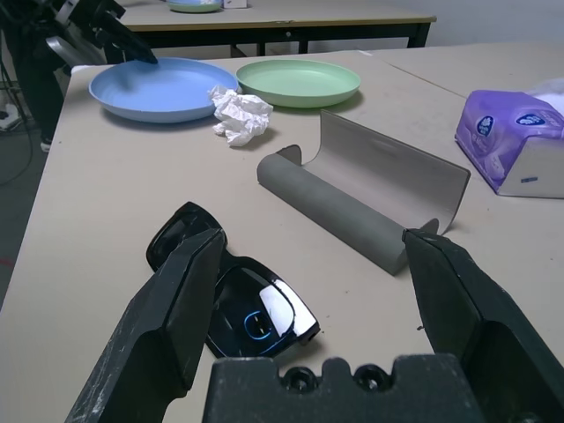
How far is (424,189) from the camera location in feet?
0.938

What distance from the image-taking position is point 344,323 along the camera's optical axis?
0.663 ft

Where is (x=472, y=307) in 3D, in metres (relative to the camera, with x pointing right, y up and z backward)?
(0.046, -0.023, -0.081)

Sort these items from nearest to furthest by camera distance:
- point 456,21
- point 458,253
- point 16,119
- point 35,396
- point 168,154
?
1. point 458,253
2. point 35,396
3. point 168,154
4. point 456,21
5. point 16,119

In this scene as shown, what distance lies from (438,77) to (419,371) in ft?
2.272

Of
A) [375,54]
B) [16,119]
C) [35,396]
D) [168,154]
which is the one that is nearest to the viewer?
[35,396]

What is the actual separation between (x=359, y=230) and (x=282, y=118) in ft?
0.821

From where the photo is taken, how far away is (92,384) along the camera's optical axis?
0.066 m

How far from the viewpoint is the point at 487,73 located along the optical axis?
67.5cm

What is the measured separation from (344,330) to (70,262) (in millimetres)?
182

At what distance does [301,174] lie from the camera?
11.69 inches

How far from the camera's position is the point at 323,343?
0.627 ft

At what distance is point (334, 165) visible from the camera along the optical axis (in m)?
0.348

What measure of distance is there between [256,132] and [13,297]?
0.257 metres

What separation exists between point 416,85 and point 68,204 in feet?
1.814

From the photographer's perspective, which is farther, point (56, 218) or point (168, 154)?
point (168, 154)

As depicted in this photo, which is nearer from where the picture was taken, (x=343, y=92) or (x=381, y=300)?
(x=381, y=300)

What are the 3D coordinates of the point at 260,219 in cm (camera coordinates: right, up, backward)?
(-1.4, -0.8, -27.8)

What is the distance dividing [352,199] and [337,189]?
0.018 m

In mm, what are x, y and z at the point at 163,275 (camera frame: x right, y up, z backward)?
(-31, -18, -94)

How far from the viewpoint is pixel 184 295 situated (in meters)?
0.089

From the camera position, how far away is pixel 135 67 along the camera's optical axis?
523mm

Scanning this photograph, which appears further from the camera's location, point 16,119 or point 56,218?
point 16,119
